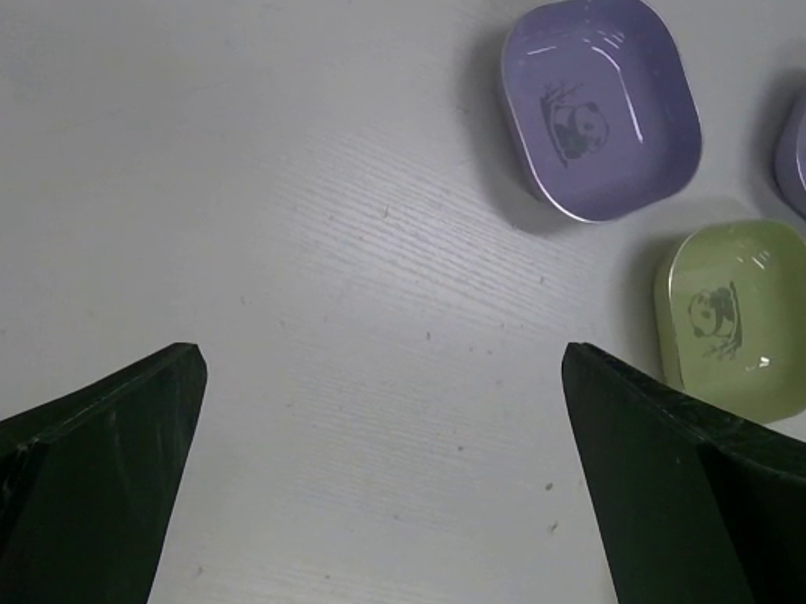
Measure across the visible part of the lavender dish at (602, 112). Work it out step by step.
Physical span ≈ 14.3 cm
Opposite edges: (565, 2), (632, 211)
Span in pixels = sqrt((632 - 565)^2 + (211 - 2)^2) = 219 px
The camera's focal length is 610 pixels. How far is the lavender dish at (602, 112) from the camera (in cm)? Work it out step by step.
Distance from the camera = focal length * physical span / span in pixels = 610 * 14.3 / 219 = 39.8 cm
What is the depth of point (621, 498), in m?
0.114
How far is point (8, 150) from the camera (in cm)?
30.4
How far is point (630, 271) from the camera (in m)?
0.430
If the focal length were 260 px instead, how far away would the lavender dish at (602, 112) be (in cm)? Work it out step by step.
Distance from the camera = focal length * physical span / span in pixels = 260 * 14.3 / 219 = 17.0 cm
